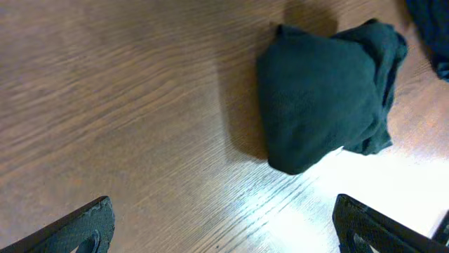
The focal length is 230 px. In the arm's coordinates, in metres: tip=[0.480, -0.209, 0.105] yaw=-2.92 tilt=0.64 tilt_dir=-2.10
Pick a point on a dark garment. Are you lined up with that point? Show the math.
Dark garment: at (326, 76)
Spot straight below the gripper: (163, 165)
Gap right in the picture ≈ 0.142 m
Gap up in the picture ≈ 0.082 m
Picture right, in the arm's axes = (cos(yaw), sin(yaw)) = (cos(-2.92), sin(-2.92)) = (-0.976, -0.220)
Picture up, in the arm's axes = (-sin(yaw), cos(yaw)) = (0.220, -0.976)
Move = gap right × picture right + gap up × picture up = 0.142 × (-0.976, -0.220) + 0.082 × (0.220, -0.976) = (-0.121, -0.111) m
Target = tip + move = (0.480, -0.209) + (-0.121, -0.111) = (0.359, -0.320) m
Distance to move = √((-0.121)² + (-0.111)²) = 0.164 m
Lined up (within 0.02 m)? 0.164 ≥ 0.02, so no
